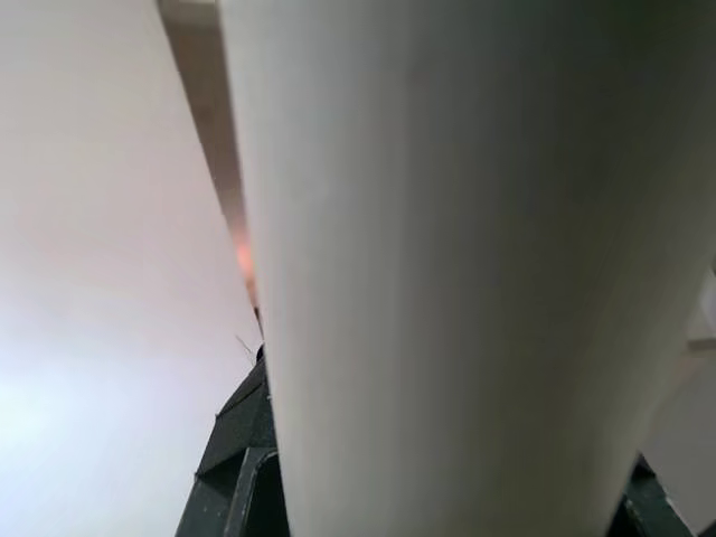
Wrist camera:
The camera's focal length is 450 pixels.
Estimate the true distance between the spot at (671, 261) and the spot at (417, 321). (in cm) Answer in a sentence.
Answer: Measured in 3D, the distance from the spot at (671, 261) to the spot at (417, 321) is 2.3 centimetres.
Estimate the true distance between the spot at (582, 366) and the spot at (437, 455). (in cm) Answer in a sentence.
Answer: Measured in 3D, the distance from the spot at (582, 366) to the spot at (437, 455) is 2.1 centimetres.
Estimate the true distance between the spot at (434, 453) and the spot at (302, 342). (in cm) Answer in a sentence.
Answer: Measured in 3D, the distance from the spot at (434, 453) to the spot at (302, 342) is 2.1 centimetres.
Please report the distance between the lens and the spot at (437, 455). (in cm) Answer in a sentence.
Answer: In this image, the depth of the spot at (437, 455) is roughly 5.5 centimetres.
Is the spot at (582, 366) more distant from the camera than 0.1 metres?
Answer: No
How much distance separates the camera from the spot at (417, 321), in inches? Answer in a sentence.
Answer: The spot at (417, 321) appears at a camera distance of 1.6 inches.
